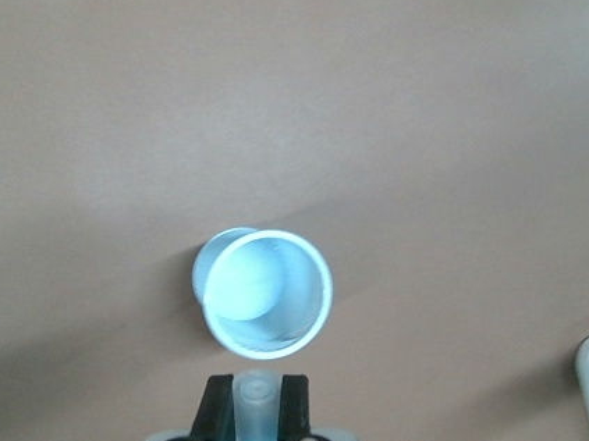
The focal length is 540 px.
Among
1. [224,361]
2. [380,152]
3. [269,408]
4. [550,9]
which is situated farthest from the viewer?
[550,9]

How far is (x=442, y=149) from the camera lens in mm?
517

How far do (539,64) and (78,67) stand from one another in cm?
44.1

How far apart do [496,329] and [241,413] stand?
17.47 inches

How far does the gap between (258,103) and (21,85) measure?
19.0 cm

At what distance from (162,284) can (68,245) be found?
0.080 meters

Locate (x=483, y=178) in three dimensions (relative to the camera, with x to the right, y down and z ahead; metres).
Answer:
(0.186, -0.041, 0.530)

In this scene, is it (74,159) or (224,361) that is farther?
(224,361)

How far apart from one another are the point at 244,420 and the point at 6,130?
35.9 centimetres

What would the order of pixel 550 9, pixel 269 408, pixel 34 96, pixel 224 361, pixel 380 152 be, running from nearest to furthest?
pixel 269 408 → pixel 34 96 → pixel 224 361 → pixel 380 152 → pixel 550 9

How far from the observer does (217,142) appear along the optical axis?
0.459m

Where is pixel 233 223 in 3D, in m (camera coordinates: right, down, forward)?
(-0.053, 0.002, 0.465)

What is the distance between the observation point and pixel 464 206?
20.67 inches

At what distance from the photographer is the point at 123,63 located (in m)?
0.437

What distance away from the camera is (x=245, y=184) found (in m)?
0.466

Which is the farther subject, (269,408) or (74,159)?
(74,159)

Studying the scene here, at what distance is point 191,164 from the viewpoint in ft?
1.489

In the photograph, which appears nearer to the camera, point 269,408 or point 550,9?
point 269,408

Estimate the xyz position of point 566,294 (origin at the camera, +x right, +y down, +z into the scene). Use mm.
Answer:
(282, 77, 559)

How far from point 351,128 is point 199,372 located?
25.3cm

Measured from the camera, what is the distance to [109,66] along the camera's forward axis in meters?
0.435

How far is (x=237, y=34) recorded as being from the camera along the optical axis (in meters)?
0.462

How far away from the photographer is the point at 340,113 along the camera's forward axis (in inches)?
19.23
